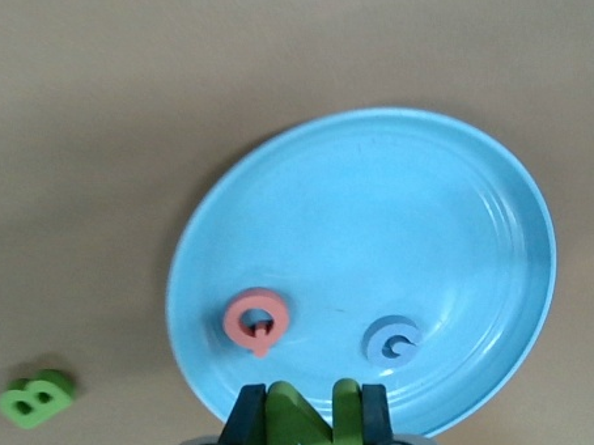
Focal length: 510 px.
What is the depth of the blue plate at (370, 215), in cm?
25.6
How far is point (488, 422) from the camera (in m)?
0.337
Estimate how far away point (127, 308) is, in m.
0.256
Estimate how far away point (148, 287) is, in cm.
25.4
